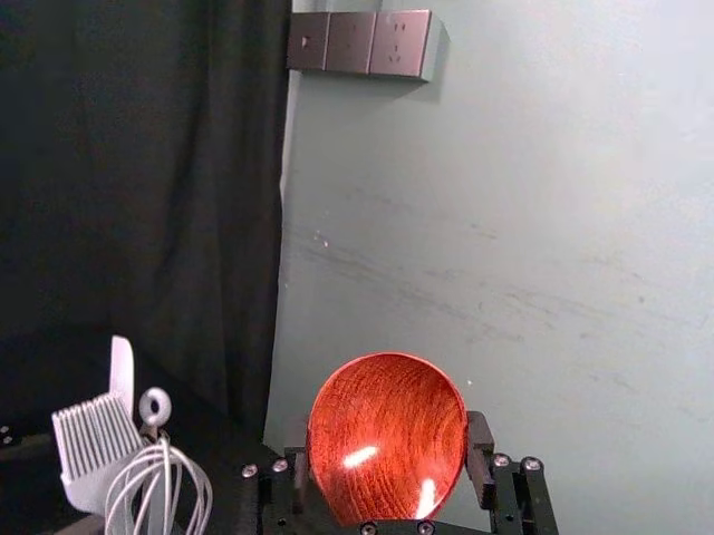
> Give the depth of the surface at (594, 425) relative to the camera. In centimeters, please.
About 60.0 cm.
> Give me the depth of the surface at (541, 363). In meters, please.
About 0.630 m.
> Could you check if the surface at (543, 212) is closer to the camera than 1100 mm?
Yes.
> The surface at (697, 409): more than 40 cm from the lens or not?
Yes.
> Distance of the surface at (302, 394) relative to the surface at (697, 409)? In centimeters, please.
About 67.2 cm.
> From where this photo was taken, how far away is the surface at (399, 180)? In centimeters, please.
About 71.6 cm.
